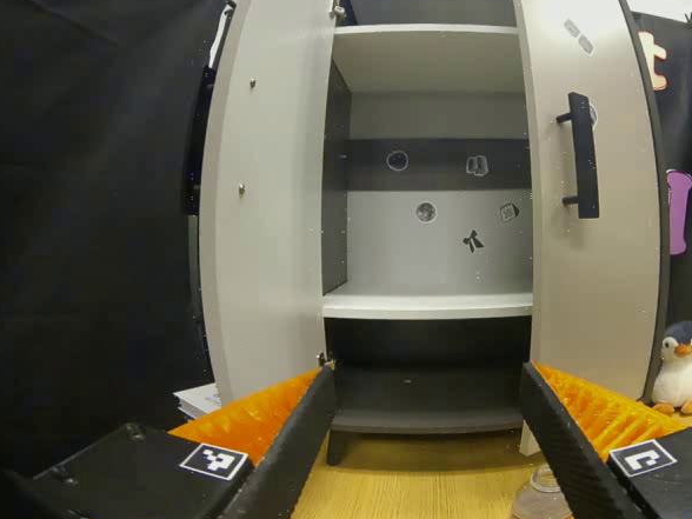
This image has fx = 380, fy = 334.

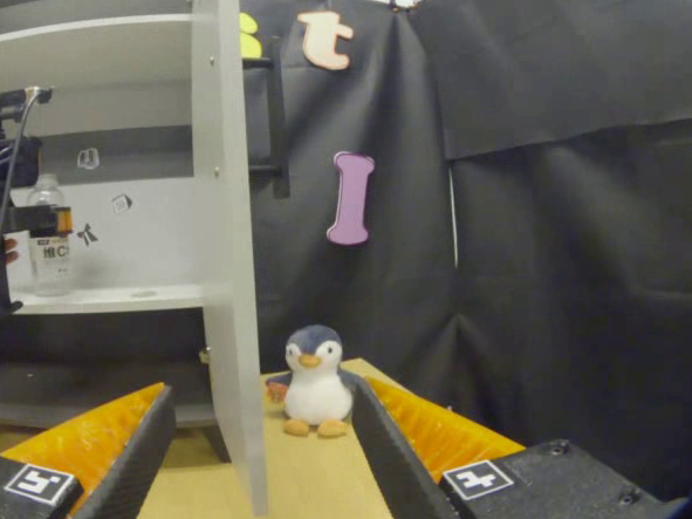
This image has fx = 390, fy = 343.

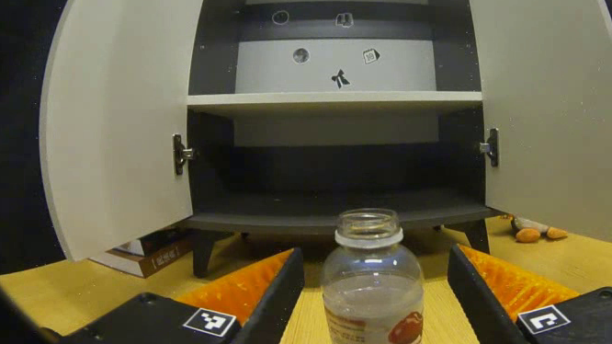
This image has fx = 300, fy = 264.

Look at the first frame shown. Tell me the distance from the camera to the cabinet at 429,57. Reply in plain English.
The cabinet at 429,57 sits 21.2 in from the camera.
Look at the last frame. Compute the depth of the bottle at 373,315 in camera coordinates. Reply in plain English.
The camera sees the bottle at 373,315 at a depth of 5.8 in.
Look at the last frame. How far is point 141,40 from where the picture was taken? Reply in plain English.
The depth of point 141,40 is 10.5 in.
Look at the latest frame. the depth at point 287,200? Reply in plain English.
Point 287,200 lies at roughly 23.2 in from the camera.
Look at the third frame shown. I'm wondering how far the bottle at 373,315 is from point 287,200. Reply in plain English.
distance from point 287,200 to the bottle at 373,315 is roughly 17.6 in
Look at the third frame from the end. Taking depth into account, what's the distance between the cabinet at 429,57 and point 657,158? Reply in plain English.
Between the cabinet at 429,57 and point 657,158, the distance is 16.3 in.
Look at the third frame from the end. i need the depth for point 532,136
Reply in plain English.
From the look of it, point 532,136 is 13.5 in from the camera.
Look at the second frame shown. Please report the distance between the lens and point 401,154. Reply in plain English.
The camera sees point 401,154 at a depth of 44.3 in.
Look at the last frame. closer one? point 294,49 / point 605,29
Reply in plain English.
Of point 294,49 and point 605,29, the shallower in depth is point 605,29.
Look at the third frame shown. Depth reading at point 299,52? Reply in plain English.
Seen from the camera, point 299,52 lies at a depth of 25.7 in.
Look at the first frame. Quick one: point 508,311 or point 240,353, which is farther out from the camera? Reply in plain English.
As for point 240,353 and point 508,311, the farther away is point 508,311.
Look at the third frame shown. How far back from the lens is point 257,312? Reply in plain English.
The camera sees point 257,312 at a depth of 4.0 in.
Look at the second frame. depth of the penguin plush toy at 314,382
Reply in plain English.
The range from the camera to the penguin plush toy at 314,382 is 28.2 in.
